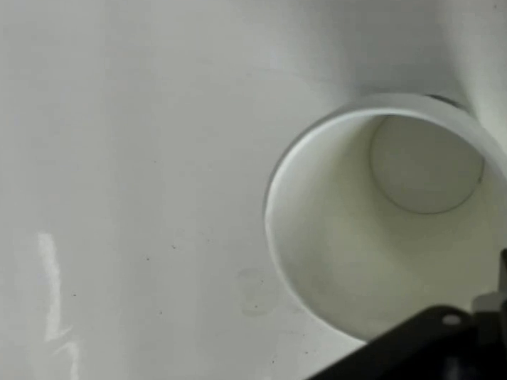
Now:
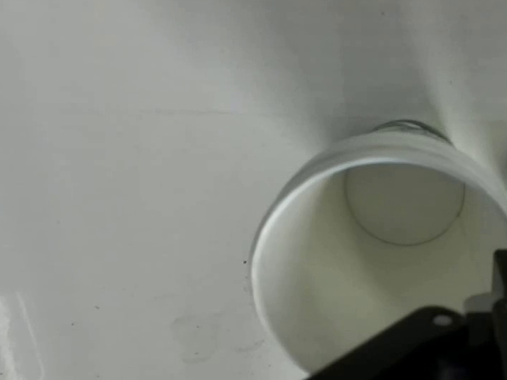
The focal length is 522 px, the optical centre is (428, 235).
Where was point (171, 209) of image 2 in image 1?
[259, 165]
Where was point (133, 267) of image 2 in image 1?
[213, 215]
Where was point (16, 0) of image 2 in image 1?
out of view
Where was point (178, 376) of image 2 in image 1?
[234, 326]
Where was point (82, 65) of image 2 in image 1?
[205, 18]
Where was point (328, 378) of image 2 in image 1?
on the gripper
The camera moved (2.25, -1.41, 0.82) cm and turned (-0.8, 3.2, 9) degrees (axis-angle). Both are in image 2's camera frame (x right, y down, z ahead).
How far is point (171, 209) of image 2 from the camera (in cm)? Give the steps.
In image 1: (259, 165)
Lens distortion: small
With the camera's turn undone = (259, 165) rotated by (0.8, -3.2, -9) degrees = (216, 186)
Parallax in x = 216 − 171 = 45 px
Pixels from centre = 216 − 428 = -212 px
Depth = (focal length × move right − pixels from centre × move ahead) / parallax = (522 × 2.25 − (-212) × 0.82) / 45 = (1174.5 − (-173.84)) / 45 = 1348.34 / 45 = 30.0 cm
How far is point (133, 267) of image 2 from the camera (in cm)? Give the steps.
In image 1: (213, 215)
Lens distortion: small
With the camera's turn undone = (213, 215) rotated by (0.8, -3.2, -9) degrees = (177, 244)
Parallax in x = 177 − 133 = 44 px
Pixels from centre = 177 − 428 = -251 px
Depth = (focal length × move right − pixels from centre × move ahead) / parallax = (522 × 2.25 − (-251) × 0.82) / 44 = (1174.5 − (-205.82)) / 44 = 1380.32 / 44 = 31.4 cm
